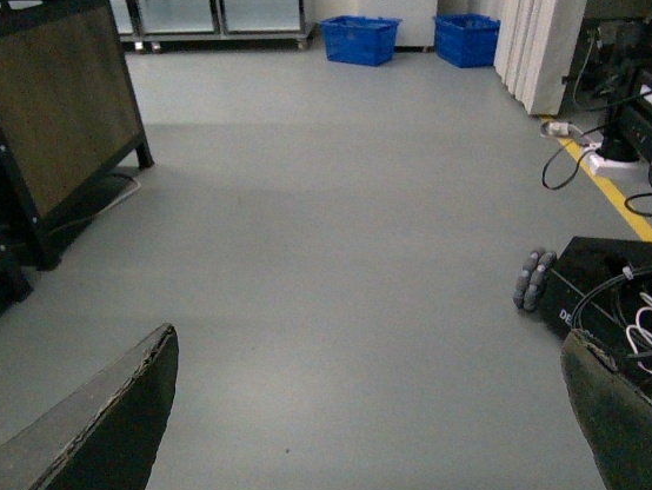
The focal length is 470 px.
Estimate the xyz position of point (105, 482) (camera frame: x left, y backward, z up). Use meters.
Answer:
(0.035, -0.074, -0.038)

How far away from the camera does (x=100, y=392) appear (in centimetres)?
7.7

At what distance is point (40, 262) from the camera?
122.5 cm

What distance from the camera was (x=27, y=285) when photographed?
1.17 metres

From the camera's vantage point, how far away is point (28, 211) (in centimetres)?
114.0

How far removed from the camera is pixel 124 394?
0.08 meters

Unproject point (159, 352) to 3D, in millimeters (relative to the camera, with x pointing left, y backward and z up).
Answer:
(32, -89, -20)

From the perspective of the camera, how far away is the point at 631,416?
78 millimetres

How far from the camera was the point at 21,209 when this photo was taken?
112.4 cm

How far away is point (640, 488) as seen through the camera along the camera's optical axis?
0.252 feet

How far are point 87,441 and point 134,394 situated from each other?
0.01 m

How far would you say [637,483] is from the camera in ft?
0.26

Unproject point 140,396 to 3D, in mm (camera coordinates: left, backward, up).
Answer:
(32, -82, -26)
